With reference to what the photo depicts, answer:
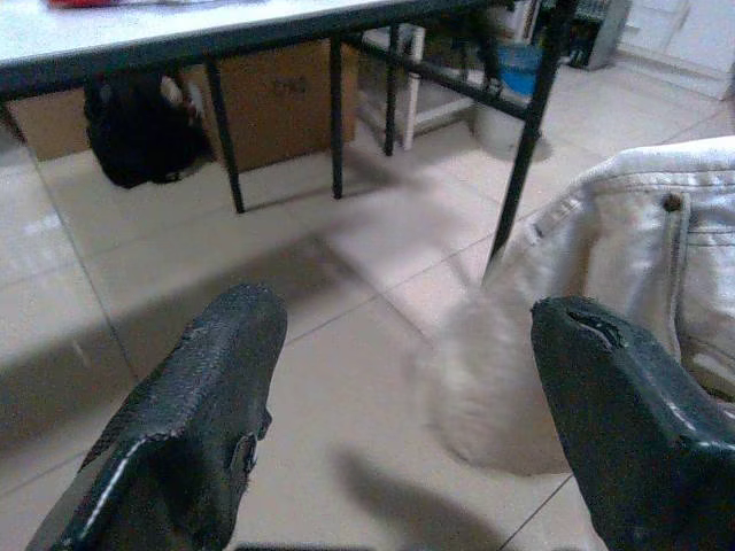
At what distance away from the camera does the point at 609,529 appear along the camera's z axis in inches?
2.96

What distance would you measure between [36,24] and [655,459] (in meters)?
0.446

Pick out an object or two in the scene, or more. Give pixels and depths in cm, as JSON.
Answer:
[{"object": "metal button", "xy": [671, 203], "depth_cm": 23.0}]

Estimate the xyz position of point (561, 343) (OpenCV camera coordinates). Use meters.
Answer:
(0.036, 0.012, 0.088)

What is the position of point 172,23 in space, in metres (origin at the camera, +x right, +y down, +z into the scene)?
(-0.151, -0.197, 0.350)

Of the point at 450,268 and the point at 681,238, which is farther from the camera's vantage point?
the point at 450,268

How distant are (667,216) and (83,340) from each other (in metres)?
1.060

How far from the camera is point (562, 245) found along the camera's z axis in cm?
28.8

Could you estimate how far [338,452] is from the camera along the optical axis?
0.827 metres

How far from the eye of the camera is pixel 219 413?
0.065m

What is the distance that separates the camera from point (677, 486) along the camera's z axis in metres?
0.060

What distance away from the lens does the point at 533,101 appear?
0.770 m

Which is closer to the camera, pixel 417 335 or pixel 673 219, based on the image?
pixel 673 219

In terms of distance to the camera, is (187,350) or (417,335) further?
(417,335)

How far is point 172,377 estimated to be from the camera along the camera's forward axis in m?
0.065

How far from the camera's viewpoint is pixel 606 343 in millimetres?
74

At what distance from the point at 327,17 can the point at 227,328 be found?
40.7 cm

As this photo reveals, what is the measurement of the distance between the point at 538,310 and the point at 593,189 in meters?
0.197
